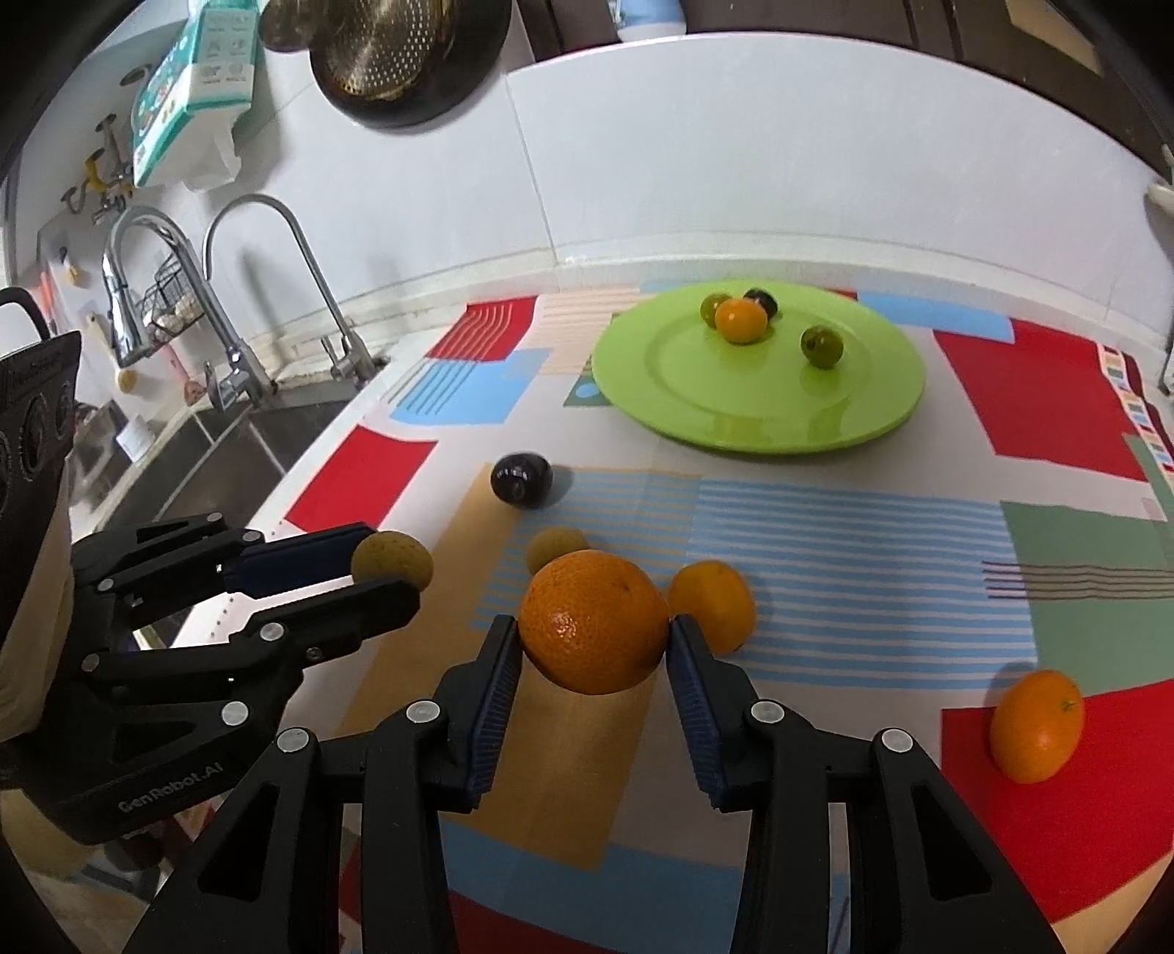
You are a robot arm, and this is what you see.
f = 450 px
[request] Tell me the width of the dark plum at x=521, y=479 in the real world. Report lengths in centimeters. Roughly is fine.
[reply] about 3 cm
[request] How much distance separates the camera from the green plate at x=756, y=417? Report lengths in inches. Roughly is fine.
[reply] about 9 in
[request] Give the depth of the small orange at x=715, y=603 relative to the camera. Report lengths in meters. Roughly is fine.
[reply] about 0.15 m
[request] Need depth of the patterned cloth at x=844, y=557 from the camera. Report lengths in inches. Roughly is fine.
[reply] about 7 in
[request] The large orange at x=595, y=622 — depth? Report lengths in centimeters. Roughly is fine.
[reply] about 10 cm
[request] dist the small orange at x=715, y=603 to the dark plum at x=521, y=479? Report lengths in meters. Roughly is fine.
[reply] about 0.11 m
